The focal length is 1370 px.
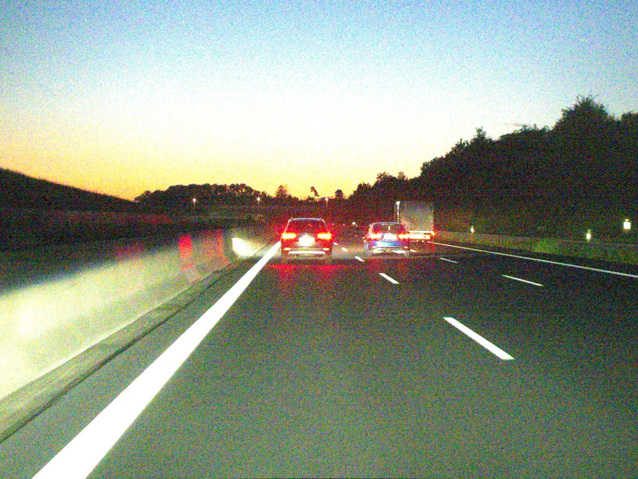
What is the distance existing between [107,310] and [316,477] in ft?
31.6

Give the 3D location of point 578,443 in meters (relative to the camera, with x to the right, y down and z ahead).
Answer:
(1.80, 1.41, 9.50)

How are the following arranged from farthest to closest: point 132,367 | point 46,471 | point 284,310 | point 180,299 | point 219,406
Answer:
point 180,299
point 284,310
point 132,367
point 219,406
point 46,471

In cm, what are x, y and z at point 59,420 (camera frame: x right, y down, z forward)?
(-196, 135, 1031)

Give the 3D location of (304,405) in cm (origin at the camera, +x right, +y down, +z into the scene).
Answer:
(-12, 137, 1134)

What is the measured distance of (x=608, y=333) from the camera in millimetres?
18880

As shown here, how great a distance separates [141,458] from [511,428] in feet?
9.77

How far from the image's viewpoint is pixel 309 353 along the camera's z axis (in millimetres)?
15547

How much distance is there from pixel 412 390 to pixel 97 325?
5247 millimetres

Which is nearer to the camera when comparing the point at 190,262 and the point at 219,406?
the point at 219,406

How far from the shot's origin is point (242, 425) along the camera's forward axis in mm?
10200

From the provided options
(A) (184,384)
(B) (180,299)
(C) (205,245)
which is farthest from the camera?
(C) (205,245)

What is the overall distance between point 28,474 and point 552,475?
3.17 meters

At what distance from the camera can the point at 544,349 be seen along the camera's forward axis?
1647cm

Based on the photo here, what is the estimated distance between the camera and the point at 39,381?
41.2 ft

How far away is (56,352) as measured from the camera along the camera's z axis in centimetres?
1370

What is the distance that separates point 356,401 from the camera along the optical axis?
1171cm

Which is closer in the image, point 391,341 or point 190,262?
point 391,341

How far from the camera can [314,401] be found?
1150 cm

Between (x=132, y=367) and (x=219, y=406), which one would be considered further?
(x=132, y=367)

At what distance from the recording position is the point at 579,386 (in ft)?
41.8

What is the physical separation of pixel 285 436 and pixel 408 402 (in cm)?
202

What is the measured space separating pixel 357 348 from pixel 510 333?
10.7ft
